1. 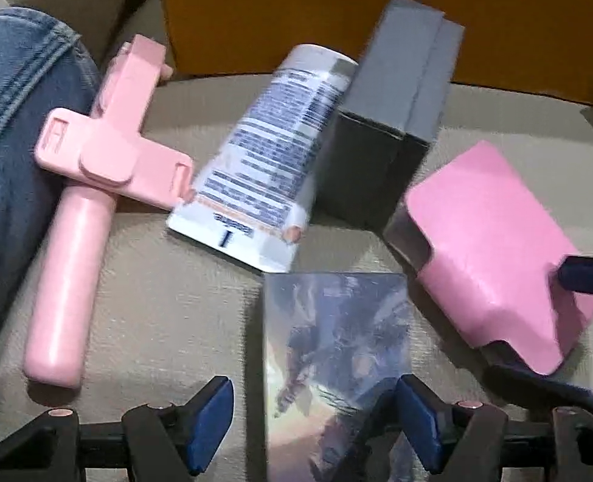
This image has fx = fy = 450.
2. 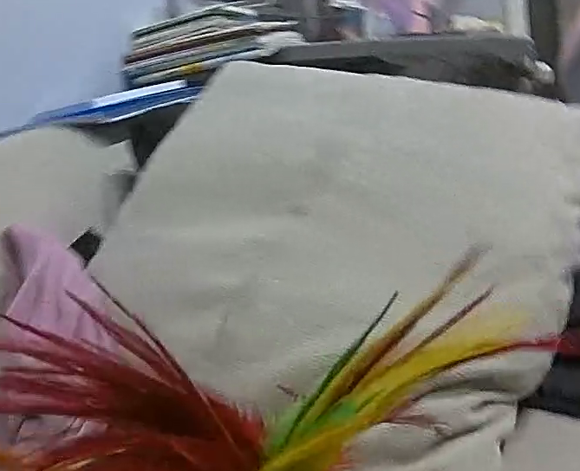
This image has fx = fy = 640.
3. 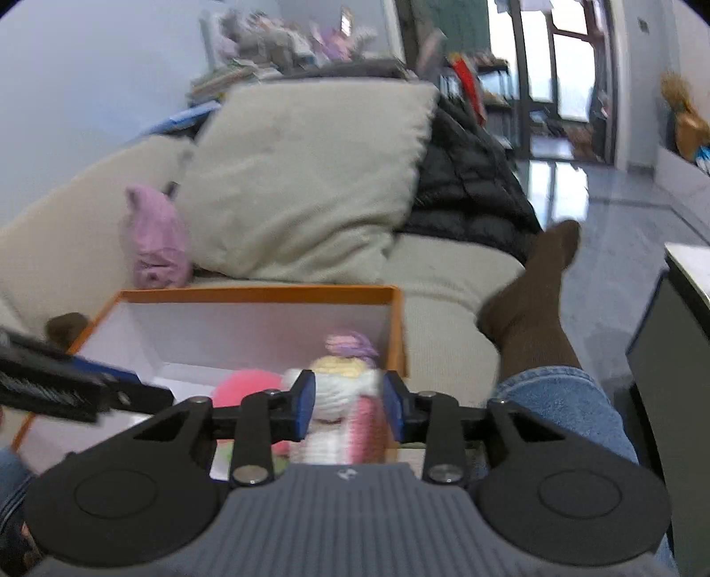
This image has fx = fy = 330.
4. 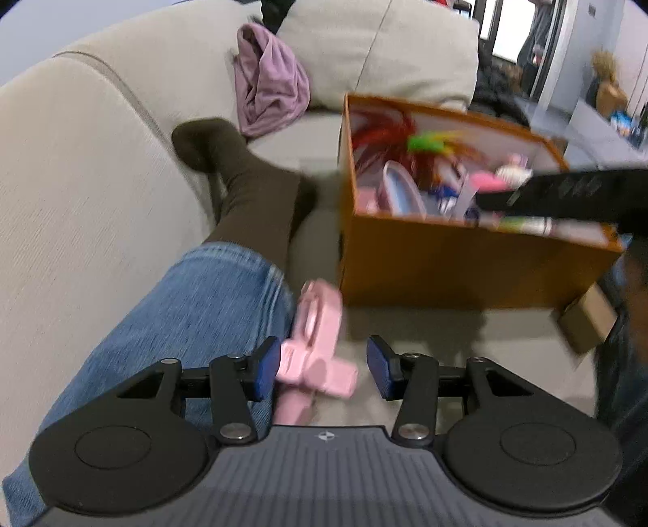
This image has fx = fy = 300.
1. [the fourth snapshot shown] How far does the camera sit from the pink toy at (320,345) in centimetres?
21.7 centimetres
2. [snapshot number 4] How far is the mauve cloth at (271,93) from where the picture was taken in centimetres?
43.9 centimetres
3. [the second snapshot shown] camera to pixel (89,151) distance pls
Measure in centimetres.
79.9 centimetres
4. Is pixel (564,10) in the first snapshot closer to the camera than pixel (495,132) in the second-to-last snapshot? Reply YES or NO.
YES
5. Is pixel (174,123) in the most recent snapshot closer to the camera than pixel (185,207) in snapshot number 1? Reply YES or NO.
NO
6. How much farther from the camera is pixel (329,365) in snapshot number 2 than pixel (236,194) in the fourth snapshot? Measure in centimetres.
11.7 centimetres
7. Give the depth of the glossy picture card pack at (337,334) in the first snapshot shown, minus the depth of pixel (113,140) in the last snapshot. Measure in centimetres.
-5.8 centimetres
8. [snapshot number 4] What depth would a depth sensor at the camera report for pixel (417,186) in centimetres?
31.3 centimetres
